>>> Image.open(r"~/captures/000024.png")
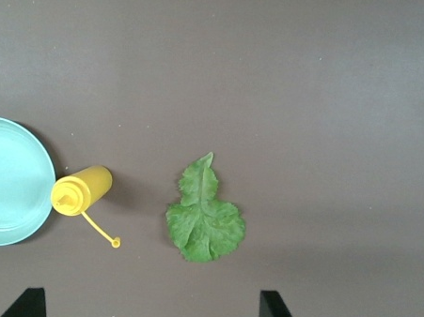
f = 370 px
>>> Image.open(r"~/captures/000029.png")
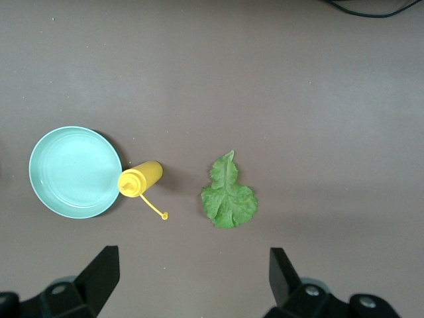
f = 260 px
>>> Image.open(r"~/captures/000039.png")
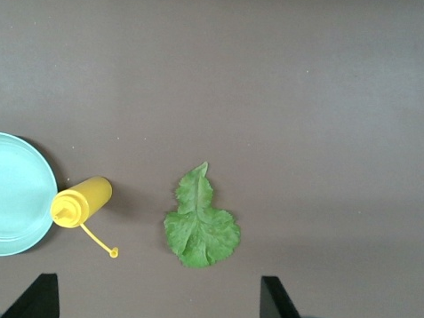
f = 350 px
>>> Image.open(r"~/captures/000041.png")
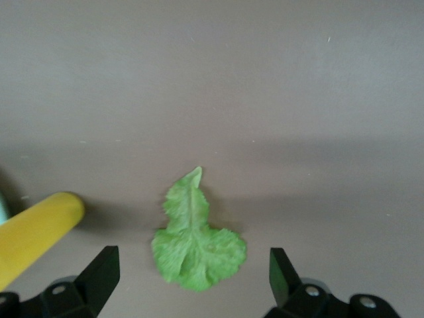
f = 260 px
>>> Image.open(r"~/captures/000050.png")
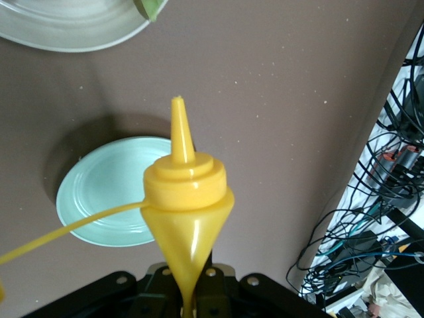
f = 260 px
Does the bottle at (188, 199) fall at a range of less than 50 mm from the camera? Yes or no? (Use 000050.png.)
no
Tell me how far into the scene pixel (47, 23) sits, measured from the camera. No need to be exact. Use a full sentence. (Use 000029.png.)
The camera is separated from pixel (47, 23) by 524 mm.
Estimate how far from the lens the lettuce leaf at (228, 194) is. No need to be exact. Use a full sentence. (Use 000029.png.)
The lettuce leaf at (228, 194) lies at roughly 552 mm from the camera.
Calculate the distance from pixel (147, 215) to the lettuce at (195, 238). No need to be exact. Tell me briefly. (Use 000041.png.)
Straight-line distance, pixel (147, 215) to the lettuce at (195, 238): 69 mm.
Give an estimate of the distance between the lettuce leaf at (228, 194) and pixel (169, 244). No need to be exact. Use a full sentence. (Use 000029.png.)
The lettuce leaf at (228, 194) and pixel (169, 244) sit about 180 mm from each other.
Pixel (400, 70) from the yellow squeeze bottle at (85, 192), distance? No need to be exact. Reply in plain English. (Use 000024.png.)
Straight-line distance, pixel (400, 70) to the yellow squeeze bottle at (85, 192): 486 mm.
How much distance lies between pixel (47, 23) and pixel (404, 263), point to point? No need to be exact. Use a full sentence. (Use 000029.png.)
The estimated distance from pixel (404, 263) to pixel (47, 23) is 935 mm.
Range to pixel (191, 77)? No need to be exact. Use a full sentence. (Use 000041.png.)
Looking through the camera, pixel (191, 77) is about 300 mm away.
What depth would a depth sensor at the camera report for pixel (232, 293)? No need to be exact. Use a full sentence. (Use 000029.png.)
The camera is separated from pixel (232, 293) by 596 mm.
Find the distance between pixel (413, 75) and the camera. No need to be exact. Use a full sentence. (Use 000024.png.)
The camera depth at pixel (413, 75) is 571 mm.
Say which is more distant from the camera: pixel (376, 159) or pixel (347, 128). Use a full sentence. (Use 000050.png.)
Depth comparison of pixel (376, 159) and pixel (347, 128): the farther is pixel (376, 159).
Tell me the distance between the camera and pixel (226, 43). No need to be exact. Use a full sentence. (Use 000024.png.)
From where the picture was taken, pixel (226, 43) is about 545 mm away.
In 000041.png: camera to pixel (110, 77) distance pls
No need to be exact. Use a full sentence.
The distance from the camera to pixel (110, 77) is 296 mm.
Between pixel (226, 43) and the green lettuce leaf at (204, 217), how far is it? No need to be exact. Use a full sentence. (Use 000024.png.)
From the green lettuce leaf at (204, 217) to pixel (226, 43) it is 264 mm.
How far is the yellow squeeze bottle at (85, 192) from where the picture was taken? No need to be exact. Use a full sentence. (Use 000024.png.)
The camera depth at the yellow squeeze bottle at (85, 192) is 413 mm.
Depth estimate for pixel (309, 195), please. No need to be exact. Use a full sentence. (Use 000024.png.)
Seen from the camera, pixel (309, 195) lies at a depth of 578 mm.
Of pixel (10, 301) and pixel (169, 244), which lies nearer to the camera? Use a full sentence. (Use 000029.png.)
Weighing pixel (10, 301) against pixel (169, 244) for camera distance, the nearer is pixel (10, 301).
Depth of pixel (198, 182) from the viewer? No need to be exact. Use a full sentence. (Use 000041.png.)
The range from the camera to pixel (198, 182) is 325 mm.
